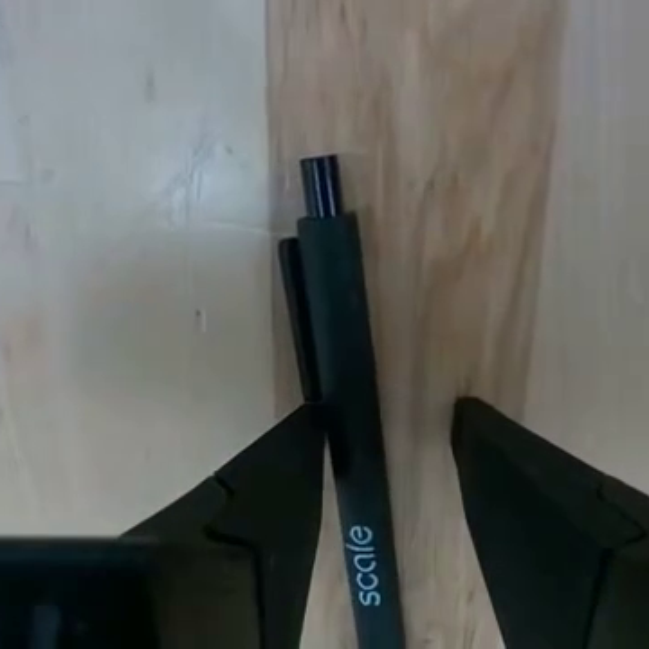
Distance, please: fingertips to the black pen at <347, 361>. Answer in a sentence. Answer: The gap between the jaw tips and the black pen at <347, 361> is about 1.2 inches.
